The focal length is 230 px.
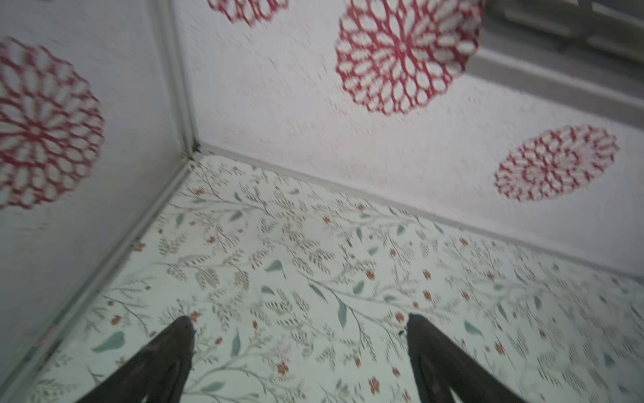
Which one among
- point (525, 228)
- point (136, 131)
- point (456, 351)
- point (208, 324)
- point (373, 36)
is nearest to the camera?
point (456, 351)

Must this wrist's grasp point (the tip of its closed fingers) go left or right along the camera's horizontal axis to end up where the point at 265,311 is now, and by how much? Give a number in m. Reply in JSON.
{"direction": "left", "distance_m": 0.059}

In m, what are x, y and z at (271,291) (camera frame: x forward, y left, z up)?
(0.344, 0.053, -0.131)

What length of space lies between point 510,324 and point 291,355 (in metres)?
0.377

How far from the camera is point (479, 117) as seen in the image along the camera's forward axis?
15.05 inches

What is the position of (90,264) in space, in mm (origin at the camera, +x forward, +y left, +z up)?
(341, 328, -92)

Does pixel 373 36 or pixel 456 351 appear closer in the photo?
pixel 456 351

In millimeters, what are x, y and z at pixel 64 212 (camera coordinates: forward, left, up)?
(320, 344, -17)

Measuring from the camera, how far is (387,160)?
0.473m

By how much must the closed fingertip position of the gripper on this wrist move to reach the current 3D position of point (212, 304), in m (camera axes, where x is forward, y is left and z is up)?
(0.223, 0.133, -0.088)

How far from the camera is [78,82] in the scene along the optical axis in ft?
0.964

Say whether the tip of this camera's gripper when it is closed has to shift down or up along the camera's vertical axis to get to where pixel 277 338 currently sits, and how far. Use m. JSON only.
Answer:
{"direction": "down", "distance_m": 0.127}

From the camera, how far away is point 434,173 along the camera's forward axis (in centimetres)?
47.4

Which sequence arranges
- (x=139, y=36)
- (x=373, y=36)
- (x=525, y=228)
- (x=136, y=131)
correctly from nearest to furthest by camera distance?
(x=373, y=36) < (x=139, y=36) < (x=136, y=131) < (x=525, y=228)

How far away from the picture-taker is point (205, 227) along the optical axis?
0.387m

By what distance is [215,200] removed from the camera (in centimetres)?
42.3

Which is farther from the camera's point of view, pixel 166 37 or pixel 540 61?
pixel 166 37

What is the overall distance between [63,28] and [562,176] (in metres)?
0.802

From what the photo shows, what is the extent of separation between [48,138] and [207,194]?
0.209m

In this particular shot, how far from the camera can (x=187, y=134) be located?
51.5 cm

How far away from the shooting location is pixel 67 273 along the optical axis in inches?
13.27

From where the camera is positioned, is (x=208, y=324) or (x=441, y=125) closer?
(x=208, y=324)

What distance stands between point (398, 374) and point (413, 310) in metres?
0.093

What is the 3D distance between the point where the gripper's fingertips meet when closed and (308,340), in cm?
25.6

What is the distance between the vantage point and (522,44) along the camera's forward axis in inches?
12.13

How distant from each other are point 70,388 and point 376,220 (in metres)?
0.482

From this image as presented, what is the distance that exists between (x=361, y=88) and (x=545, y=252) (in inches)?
21.17
